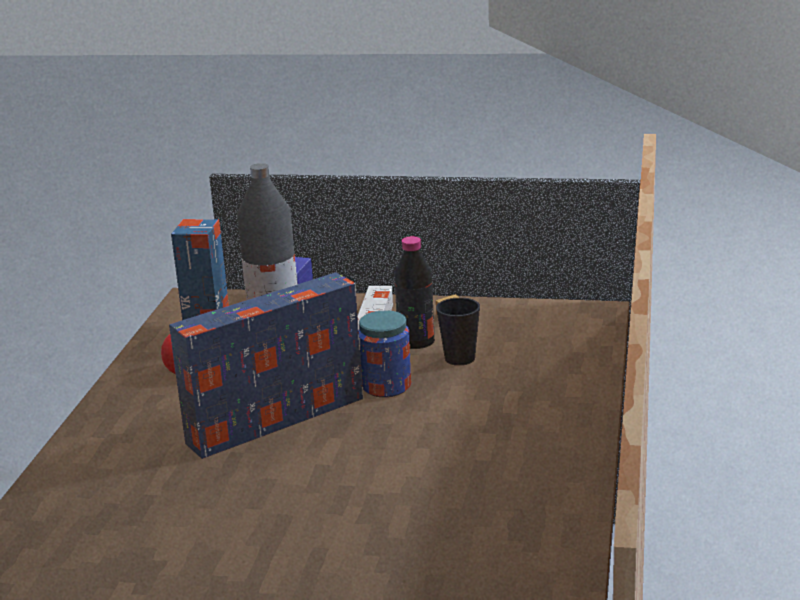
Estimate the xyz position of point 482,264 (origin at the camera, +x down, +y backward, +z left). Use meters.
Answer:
(-0.072, -2.725, -0.167)

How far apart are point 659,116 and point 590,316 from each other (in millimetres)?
3405

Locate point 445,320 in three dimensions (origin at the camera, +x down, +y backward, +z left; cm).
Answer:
(3.3, -215.1, -7.3)

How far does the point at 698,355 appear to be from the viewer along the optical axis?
11.879 feet

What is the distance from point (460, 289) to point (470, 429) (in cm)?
78.8

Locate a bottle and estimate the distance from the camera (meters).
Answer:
(265, 237), 2.190 meters

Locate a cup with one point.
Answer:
(458, 329)

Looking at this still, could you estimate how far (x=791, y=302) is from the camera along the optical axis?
3889 millimetres

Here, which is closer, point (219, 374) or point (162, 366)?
point (219, 374)

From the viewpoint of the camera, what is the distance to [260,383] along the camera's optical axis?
197.8 centimetres

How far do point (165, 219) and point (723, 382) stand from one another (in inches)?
85.12

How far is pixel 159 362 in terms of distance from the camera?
225.4cm

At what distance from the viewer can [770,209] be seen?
455.5cm

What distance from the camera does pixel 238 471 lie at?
1926 mm

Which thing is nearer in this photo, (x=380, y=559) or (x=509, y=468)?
(x=380, y=559)

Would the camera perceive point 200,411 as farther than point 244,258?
No

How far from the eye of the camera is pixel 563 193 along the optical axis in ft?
8.628

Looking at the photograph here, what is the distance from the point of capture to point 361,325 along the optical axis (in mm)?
2071

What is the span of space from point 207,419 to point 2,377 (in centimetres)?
195.0
